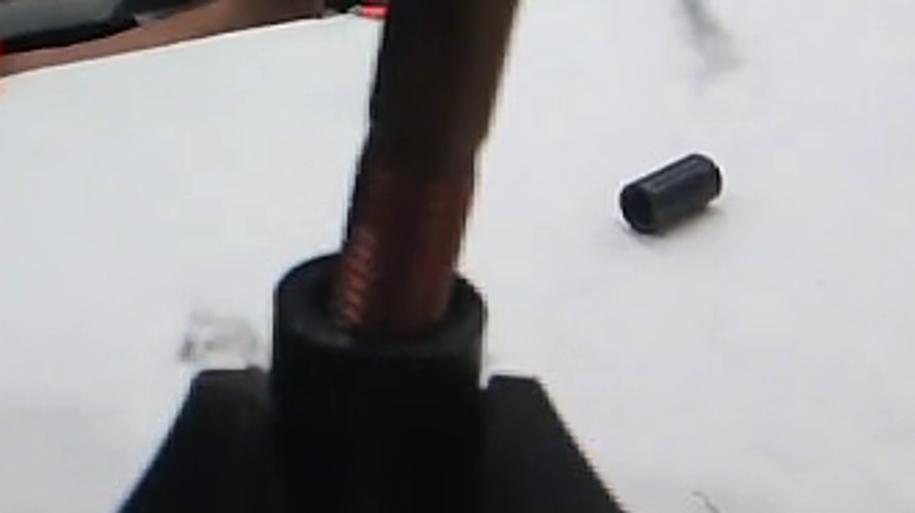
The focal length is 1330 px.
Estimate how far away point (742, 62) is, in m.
0.58
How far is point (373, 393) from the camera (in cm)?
9.6
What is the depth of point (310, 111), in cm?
55.7
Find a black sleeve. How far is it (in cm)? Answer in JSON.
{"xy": [370, 461], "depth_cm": 9.7}
